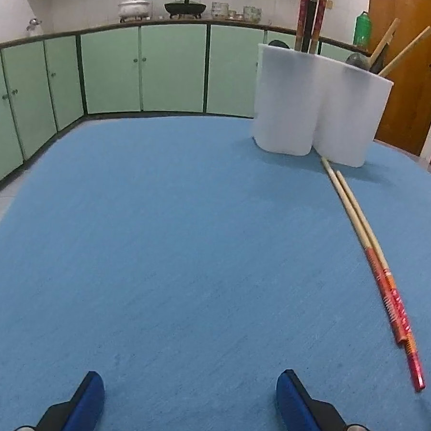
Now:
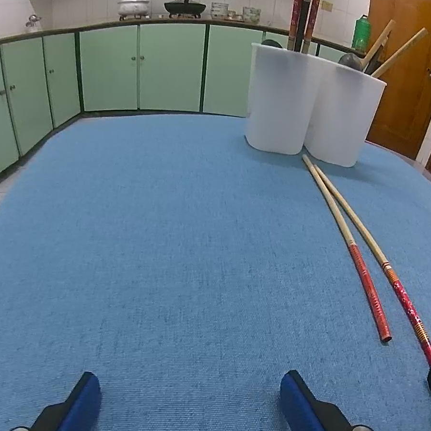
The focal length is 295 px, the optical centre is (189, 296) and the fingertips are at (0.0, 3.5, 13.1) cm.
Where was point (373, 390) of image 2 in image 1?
[389, 395]
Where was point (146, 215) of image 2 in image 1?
[154, 222]
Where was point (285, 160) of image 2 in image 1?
[294, 161]
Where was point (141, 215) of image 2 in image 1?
[148, 222]
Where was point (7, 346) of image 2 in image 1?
[14, 349]
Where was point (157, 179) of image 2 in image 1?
[164, 183]
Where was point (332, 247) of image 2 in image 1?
[344, 250]
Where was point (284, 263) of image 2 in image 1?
[295, 271]
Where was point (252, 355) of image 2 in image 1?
[261, 361]
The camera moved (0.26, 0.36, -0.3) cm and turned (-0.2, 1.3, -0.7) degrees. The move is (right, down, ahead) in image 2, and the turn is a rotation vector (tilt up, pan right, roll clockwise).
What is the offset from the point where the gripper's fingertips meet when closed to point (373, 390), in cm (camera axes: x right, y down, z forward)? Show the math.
In image 1: (389, 395)
Lens distortion: too large to triangulate
Depth ~ 12.4 cm
Right of the camera ~ 9.5 cm
Down from the camera ~ 4.8 cm
From the fingertips = (right, down, depth) - fingertips = (9.5, 4.8, 12.4) - (0.0, 3.5, 13.1) = (9.5, 1.3, -0.7) cm
Would the fingertips close on that exact spot? no
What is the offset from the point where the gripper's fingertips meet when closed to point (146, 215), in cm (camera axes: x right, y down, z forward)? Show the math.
In image 1: (154, 222)
Lens distortion: small
With the camera's turn undone = (154, 222) rotated by (0.2, -1.3, 0.7) degrees = (148, 220)
Disparity in y = 220 - 215 = 5 px, too small to triangulate
Depth ~ 20.0 cm
Right of the camera = (x - centre x) * depth / focal length = (146 - 189) * 20.0 / 295 = -2.9 cm
Down from the camera = (y - centre y) * depth / focal length = (215 - 296) * 20.0 / 295 = -5.5 cm
From the fingertips = (right, down, depth) - fingertips = (-2.9, -5.5, 20.0) - (0.0, 3.5, 13.1) = (-2.9, -9.0, 6.9) cm
Would the fingertips close on that exact spot? no
